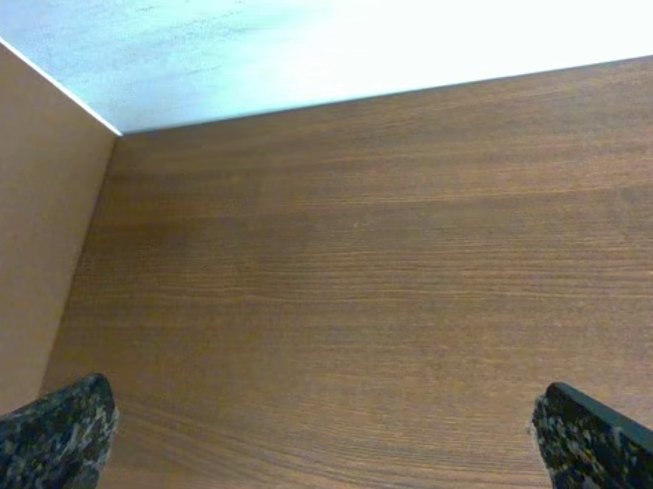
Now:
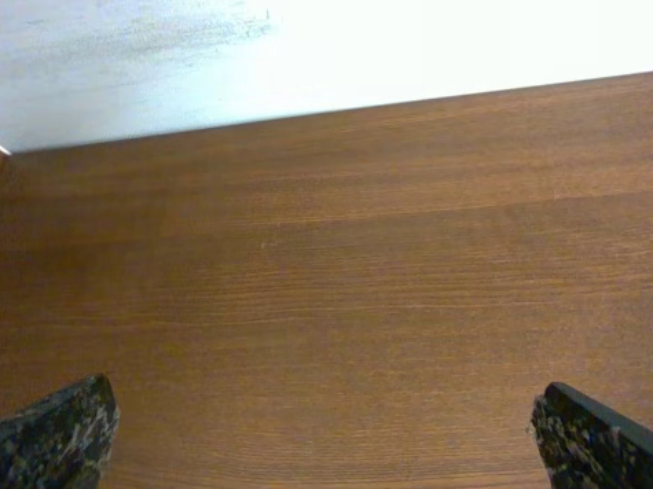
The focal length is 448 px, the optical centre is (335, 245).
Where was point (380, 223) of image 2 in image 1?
[478, 204]
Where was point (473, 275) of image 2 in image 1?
[582, 263]
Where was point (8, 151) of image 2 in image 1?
[121, 133]
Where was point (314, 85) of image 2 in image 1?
[411, 61]
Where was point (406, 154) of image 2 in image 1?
[508, 132]
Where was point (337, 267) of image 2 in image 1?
[431, 249]
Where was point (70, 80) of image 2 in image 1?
[177, 63]
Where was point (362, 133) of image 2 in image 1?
[460, 110]
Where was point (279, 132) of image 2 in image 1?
[373, 110]
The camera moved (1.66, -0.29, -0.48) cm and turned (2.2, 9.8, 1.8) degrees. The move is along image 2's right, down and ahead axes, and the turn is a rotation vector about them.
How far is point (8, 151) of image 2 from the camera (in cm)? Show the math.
In image 1: (121, 133)
Lens distortion: small
Corrected for the turn = (121, 133) rotated by (-2.2, -9.8, -1.8) degrees = (16, 149)
Shift in x = 16 - 8 = 8 px, too small to triangulate
Depth by eye ≈ 61.5 cm
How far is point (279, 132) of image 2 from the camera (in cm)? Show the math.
In image 1: (373, 110)
Lens distortion: small
Corrected for the turn = (373, 110) rotated by (-2.2, -9.8, -1.8) degrees = (292, 129)
Shift in x = 292 - 279 = 13 px
Pixels from centre = 292 - 335 = -43 px
Depth = (focal length · move right - pixels from centre · move ahead) / shift = (448 · 1.66 - (-43) · (-0.48)) / 13 = (743.68 - 20.64) / 13 = 723.04 / 13 = 55.6 cm
